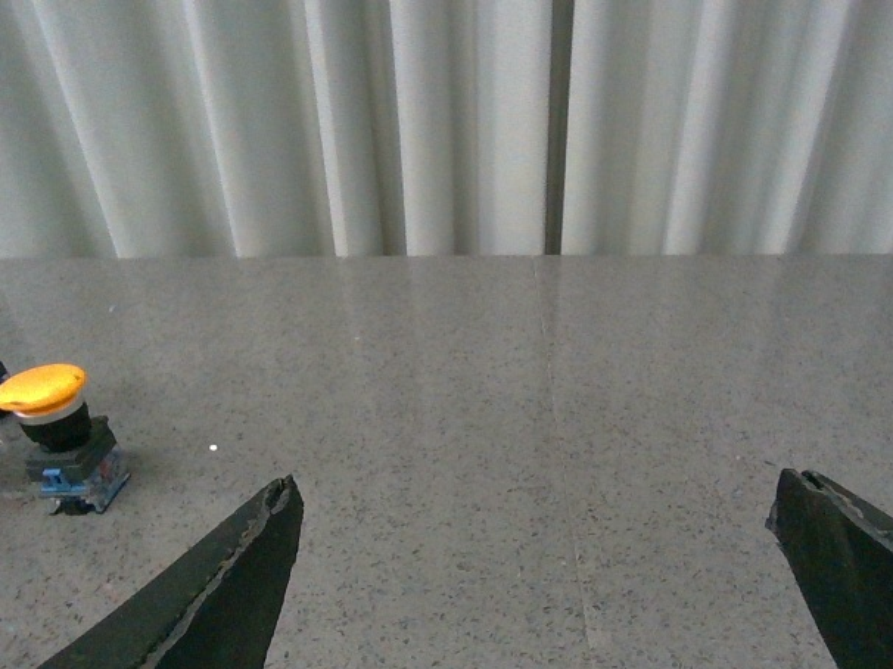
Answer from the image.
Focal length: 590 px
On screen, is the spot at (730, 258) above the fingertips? yes
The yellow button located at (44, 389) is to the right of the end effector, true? no
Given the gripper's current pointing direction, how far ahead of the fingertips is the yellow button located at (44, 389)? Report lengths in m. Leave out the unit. 0.165
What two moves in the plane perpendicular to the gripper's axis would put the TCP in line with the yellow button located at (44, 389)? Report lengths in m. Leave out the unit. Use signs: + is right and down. -0.220, 0.087
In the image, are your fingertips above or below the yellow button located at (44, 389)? below
